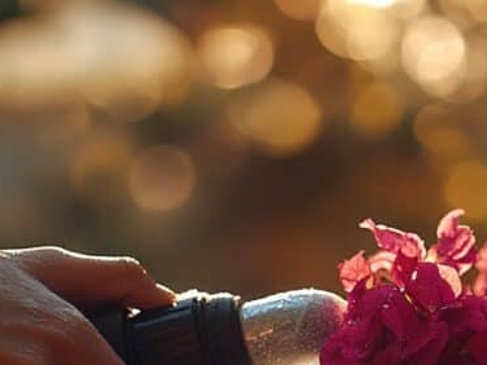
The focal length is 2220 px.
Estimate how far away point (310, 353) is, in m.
0.650
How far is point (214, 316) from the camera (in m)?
0.640
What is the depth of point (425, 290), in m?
0.646
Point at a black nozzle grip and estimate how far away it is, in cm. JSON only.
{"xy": [169, 350], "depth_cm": 63.7}
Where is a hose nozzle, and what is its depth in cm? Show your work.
Position in the image: (289, 326)
Edges: (246, 347), (342, 303)
Size in the image = √((342 − 246)² + (347 − 303)²) = 106 px
Real size ≈ 3.1 cm
Depth = focal length × real size ÷ size in the image = 2220 × 3.1 ÷ 106 = 64.9 cm
